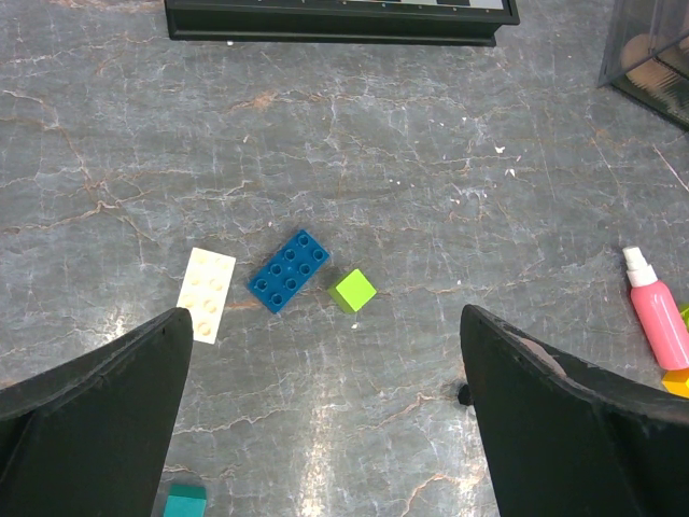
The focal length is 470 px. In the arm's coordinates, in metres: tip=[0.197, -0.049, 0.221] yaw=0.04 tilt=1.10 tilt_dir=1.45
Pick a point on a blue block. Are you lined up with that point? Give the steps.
Blue block: at (301, 255)
Where the gripper would land, going straight down: (244, 337)
Error right in the picture ≈ 0.043 m
Error up in the picture ≈ 0.062 m
Picture right, in the arm's axes = (cos(yaw), sin(yaw)) = (cos(0.04), sin(0.04)) = (0.999, 0.040)
Picture up, in the arm's axes = (-sin(yaw), cos(yaw)) = (-0.040, 0.999)
Move = error right * picture right + error up * picture up = 0.043 * (0.999, 0.040) + 0.062 * (-0.040, 0.999) = (0.040, 0.064) m
Target = tip + move = (0.197, -0.049) + (0.040, 0.064) = (0.237, 0.015) m
Length of the move = sqrt(0.040^2 + 0.064^2) = 0.075 m
Lined up (within 0.02 m)? 0.075 >= 0.02, so no
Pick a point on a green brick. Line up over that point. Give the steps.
Green brick: at (352, 291)
Where the gripper would land, going straight down: (244, 337)
Error right in the picture ≈ 0.078 m
Error up in the picture ≈ 0.034 m
Picture right, in the arm's axes = (cos(yaw), sin(yaw)) = (cos(0.04), sin(0.04)) = (0.999, 0.040)
Picture up, in the arm's axes = (-sin(yaw), cos(yaw)) = (-0.040, 0.999)
Move = error right * picture right + error up * picture up = 0.078 * (0.999, 0.040) + 0.034 * (-0.040, 0.999) = (0.077, 0.037) m
Target = tip + move = (0.197, -0.049) + (0.077, 0.037) = (0.274, -0.012) m
Length of the move = sqrt(0.077^2 + 0.037^2) = 0.085 m
Lined up to begin with (within 0.02 m)? 0.085 >= 0.02, so no
